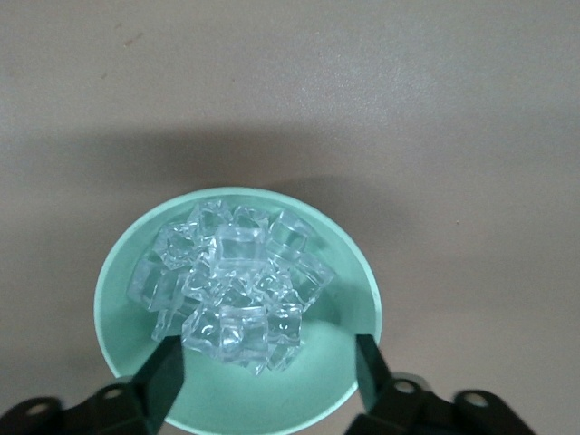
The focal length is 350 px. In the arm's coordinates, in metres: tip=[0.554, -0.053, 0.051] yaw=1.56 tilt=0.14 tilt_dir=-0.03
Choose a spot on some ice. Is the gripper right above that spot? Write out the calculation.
Ice: at (245, 325)
Spot straight below the gripper: (271, 313)
Error right in the image ~ -0.015 m
Error up in the image ~ -0.007 m
Image right, in the arm's axes = (cos(yaw), sin(yaw)) = (cos(1.56), sin(1.56)) = (0.011, 1.000)
Image up, in the arm's axes = (-sin(yaw), cos(yaw)) = (-1.000, 0.011)
Move = error right * image right + error up * image up = -0.015 * (0.011, 1.000) + (-0.007) * (-1.000, 0.011) = (0.007, -0.015) m
Target = tip + move = (0.554, -0.053) + (0.007, -0.015) = (0.561, -0.068) m
Distance to move = sqrt(0.007**2 + (-0.015)**2) = 0.017 m
Lined up (within 0.02 m)? 0.017 < 0.02, so yes
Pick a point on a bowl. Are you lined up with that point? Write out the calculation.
Bowl: at (222, 399)
Spot straight below the gripper: (271, 313)
Error right in the image ~ -0.028 m
Error up in the image ~ -0.049 m
Image right, in the arm's axes = (cos(yaw), sin(yaw)) = (cos(1.56), sin(1.56)) = (0.011, 1.000)
Image up, in the arm's axes = (-sin(yaw), cos(yaw)) = (-1.000, 0.011)
Move = error right * image right + error up * image up = -0.028 * (0.011, 1.000) + (-0.049) * (-1.000, 0.011) = (0.049, -0.029) m
Target = tip + move = (0.554, -0.053) + (0.049, -0.029) = (0.603, -0.082) m
Distance to move = sqrt(0.049**2 + (-0.029)**2) = 0.057 m
Lined up (within 0.02 m)? 0.057 >= 0.02, so no
